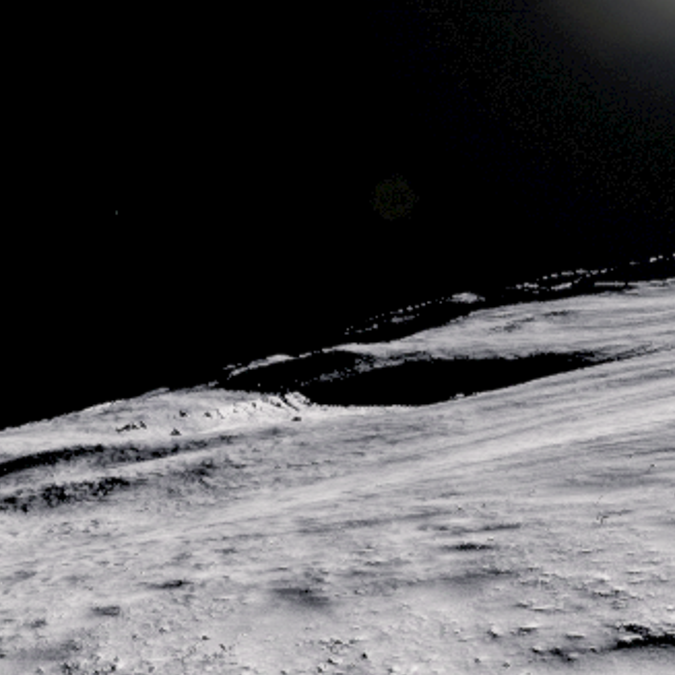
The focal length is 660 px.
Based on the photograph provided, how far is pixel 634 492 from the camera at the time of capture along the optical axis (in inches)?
377

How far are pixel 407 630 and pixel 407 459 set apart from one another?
30.6m

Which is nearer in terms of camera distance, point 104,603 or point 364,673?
point 364,673

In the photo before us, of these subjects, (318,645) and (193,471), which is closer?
(318,645)

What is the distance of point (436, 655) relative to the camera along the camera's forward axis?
15.8 feet

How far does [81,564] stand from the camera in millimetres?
12785

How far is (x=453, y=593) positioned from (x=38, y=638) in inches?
170

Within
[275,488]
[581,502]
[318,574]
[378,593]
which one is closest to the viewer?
[378,593]

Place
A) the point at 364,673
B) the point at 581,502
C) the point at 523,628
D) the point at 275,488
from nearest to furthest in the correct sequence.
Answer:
the point at 364,673 → the point at 523,628 → the point at 581,502 → the point at 275,488

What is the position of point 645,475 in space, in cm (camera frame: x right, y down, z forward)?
(468, 211, 1064)

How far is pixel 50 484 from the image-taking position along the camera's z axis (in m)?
66.2

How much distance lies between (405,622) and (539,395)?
206ft

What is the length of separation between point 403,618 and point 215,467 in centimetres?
5633

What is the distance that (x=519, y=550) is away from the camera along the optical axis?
7070 millimetres

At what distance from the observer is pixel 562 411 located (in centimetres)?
4770

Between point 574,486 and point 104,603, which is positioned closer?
point 104,603

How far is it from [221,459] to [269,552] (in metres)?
55.7

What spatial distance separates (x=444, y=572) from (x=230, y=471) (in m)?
51.5

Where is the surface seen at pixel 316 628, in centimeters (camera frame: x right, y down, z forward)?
(-20, 247, 580)

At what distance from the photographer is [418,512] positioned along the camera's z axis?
10972mm

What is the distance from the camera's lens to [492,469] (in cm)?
1586

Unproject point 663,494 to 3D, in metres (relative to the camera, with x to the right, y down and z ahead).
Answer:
(4.21, 2.03, 9.05)

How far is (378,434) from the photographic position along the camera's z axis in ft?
199
